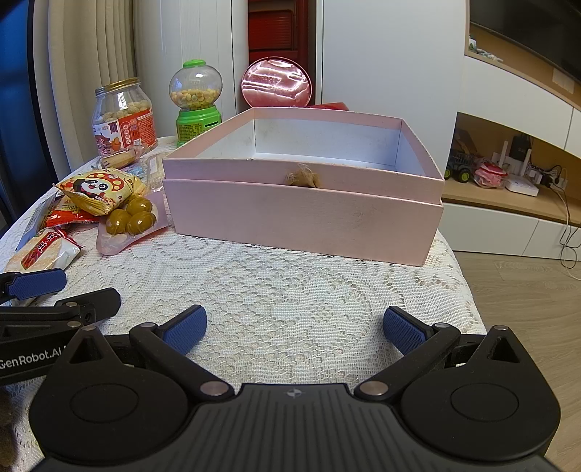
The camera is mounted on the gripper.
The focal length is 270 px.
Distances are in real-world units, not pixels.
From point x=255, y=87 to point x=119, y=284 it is 25.8 inches.
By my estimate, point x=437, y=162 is 30.7 inches from the camera.
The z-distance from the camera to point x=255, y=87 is 25.3 inches.
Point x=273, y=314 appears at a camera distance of 6.1 inches.
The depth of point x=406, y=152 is 10.5 inches.
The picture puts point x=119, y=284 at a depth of 6.6 inches.
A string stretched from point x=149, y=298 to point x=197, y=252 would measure 2.1 inches.
